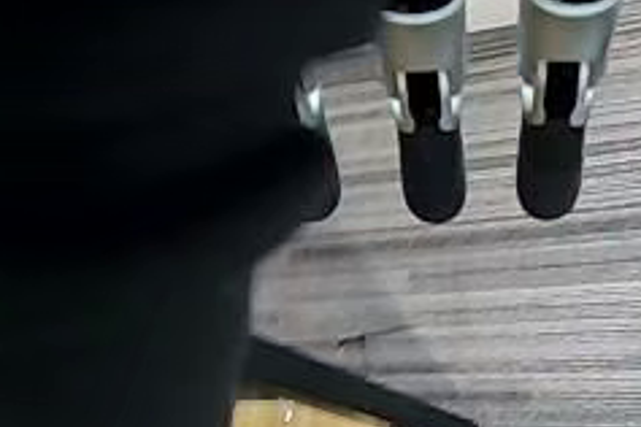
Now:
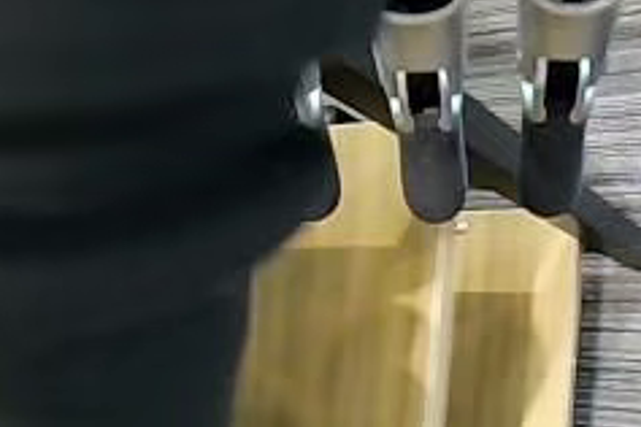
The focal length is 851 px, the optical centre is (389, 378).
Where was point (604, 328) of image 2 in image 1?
out of view
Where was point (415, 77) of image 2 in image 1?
on the gripper
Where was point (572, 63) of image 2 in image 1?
on the gripper
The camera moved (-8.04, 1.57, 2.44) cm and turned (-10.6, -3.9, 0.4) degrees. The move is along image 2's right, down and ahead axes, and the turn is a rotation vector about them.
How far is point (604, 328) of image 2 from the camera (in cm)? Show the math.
In image 1: out of view, so can't triangulate
Estimated depth ≈ 63.0 cm
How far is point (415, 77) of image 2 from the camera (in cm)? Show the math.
In image 1: it moves with the camera, so can't triangulate
Estimated depth ≈ 14.1 cm
